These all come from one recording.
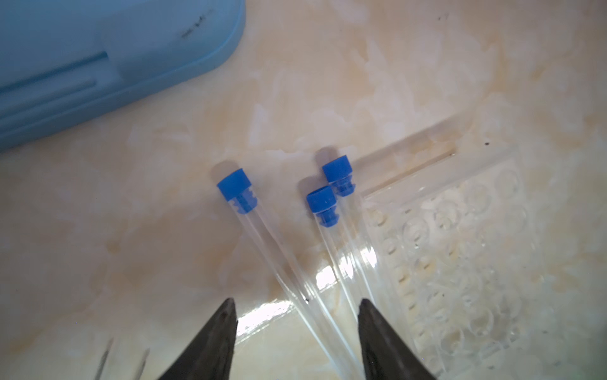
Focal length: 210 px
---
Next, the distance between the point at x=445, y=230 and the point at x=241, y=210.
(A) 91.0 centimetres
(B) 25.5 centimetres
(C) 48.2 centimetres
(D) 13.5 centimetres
D
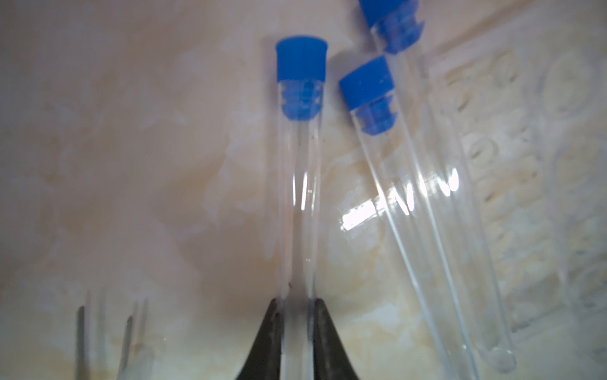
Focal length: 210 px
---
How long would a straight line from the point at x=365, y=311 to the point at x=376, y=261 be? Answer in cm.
2.4 centimetres.
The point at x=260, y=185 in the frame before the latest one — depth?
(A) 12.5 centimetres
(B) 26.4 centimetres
A
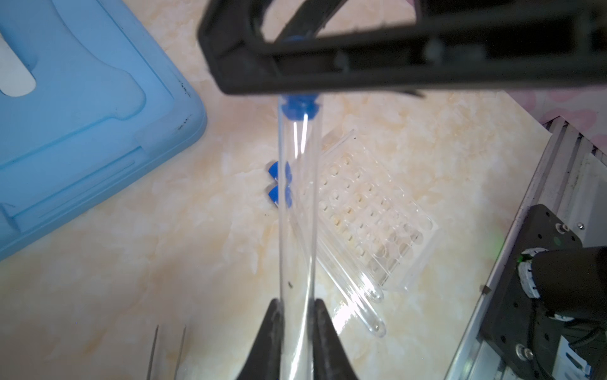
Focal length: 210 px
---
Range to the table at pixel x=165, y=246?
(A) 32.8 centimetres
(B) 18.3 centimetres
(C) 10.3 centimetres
B
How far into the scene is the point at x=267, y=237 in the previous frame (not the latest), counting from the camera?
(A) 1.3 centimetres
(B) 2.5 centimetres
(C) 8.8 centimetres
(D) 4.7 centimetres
C
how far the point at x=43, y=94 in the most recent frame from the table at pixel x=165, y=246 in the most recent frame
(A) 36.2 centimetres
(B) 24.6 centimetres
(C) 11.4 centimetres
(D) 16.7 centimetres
D
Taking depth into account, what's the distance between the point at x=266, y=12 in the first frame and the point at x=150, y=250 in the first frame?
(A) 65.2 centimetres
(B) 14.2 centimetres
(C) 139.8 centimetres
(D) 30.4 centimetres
B
